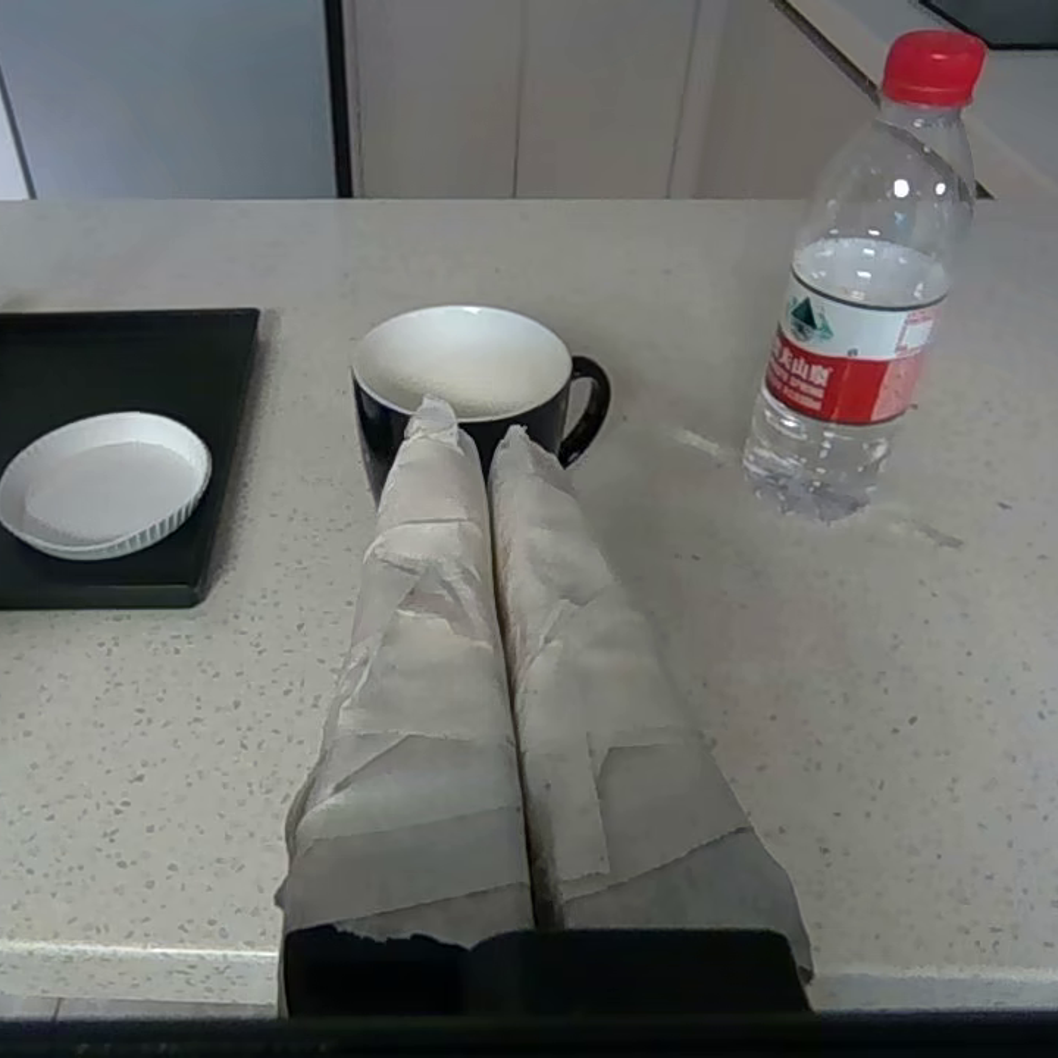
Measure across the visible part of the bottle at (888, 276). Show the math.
Physical span ≈ 5.9 cm
Endpoints: (794, 246), (947, 295)
Span in pixels = √((947 - 794)² + (295 - 246)²) = 161 px
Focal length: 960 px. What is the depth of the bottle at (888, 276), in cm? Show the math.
Distance from the camera = focal length × physical span / span in pixels = 960 × 5.9 / 161 = 35.2 cm
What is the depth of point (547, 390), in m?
0.399
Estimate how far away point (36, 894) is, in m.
0.325
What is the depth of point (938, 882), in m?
0.324
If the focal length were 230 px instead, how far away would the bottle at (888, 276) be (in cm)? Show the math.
Distance from the camera = focal length × physical span / span in pixels = 230 × 5.9 / 161 = 8.4 cm
